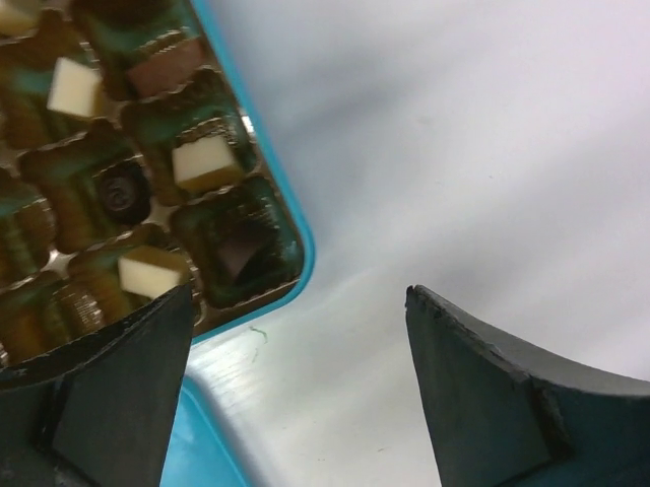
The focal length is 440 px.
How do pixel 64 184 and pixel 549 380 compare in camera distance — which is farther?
pixel 64 184

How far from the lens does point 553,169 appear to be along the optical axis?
0.218m

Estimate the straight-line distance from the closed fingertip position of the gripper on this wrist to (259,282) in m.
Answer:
0.025

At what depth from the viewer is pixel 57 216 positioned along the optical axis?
169mm

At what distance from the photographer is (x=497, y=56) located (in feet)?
0.698

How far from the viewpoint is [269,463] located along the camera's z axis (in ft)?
0.723

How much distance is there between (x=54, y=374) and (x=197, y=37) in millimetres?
148

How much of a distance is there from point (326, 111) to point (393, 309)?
10.2cm

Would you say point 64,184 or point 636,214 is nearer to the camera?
point 64,184

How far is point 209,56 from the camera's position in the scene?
6.54 inches

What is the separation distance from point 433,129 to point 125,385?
177 mm

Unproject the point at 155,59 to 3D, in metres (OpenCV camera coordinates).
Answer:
(-0.070, -0.076, 0.177)

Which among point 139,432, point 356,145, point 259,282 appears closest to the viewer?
point 139,432

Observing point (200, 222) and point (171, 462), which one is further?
point (171, 462)

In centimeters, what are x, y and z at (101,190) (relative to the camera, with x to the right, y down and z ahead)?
(-9.4, -2.2, 17.8)

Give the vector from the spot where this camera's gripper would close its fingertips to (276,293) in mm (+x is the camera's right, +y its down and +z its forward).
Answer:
(-8, 1, 11)

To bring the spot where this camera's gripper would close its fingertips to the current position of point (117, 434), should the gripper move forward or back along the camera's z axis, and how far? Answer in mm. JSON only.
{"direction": "back", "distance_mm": 64}

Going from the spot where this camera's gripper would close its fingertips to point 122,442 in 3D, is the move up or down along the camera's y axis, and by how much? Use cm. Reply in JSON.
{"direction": "down", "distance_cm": 2.4}

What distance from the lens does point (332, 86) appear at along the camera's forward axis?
20.9cm

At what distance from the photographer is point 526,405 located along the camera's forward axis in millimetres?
72

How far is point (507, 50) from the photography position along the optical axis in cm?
21.3

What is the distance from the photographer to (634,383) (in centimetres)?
7.3

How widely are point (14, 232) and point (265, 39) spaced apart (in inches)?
5.59

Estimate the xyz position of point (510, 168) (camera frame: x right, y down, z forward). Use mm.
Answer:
(89, -36, 216)

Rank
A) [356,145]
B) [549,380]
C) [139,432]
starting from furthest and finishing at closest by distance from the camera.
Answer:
[356,145] → [139,432] → [549,380]

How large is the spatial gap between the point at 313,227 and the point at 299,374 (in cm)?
7.4

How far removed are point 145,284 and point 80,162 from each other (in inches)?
2.22
